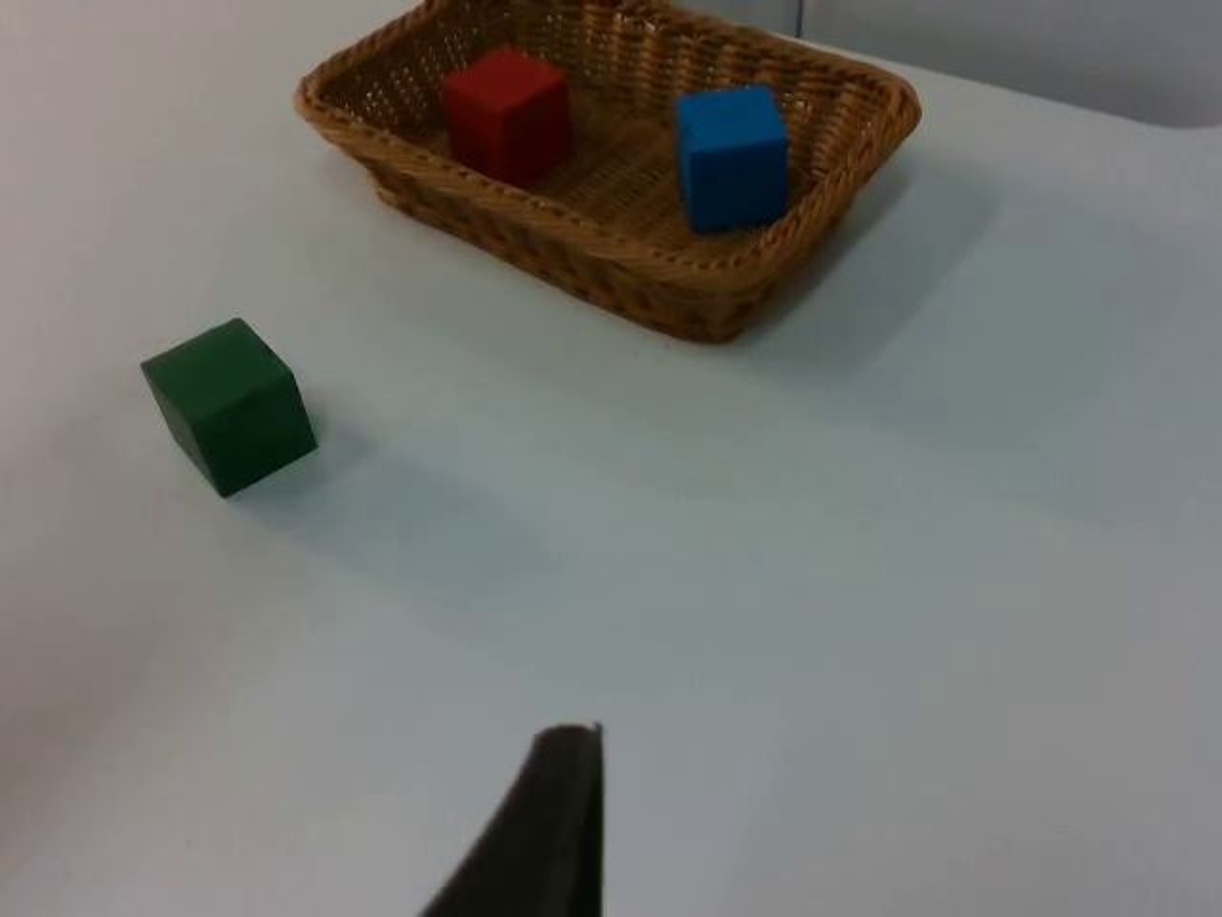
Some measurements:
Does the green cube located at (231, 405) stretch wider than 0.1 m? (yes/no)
No
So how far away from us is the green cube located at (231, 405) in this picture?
49.4 cm
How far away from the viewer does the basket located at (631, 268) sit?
53.0 cm
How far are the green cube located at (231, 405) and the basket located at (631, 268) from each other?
18.5 cm
